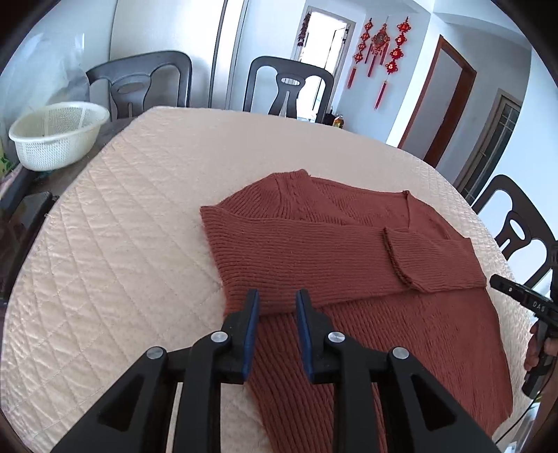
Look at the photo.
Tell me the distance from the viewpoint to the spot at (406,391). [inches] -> 1.8 in
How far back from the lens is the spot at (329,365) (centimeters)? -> 6.7 cm
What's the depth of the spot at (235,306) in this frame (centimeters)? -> 13.5 cm
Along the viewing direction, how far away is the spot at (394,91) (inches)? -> 67.9 in
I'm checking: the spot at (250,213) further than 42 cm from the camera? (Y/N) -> N
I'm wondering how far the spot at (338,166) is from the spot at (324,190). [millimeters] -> 103 mm
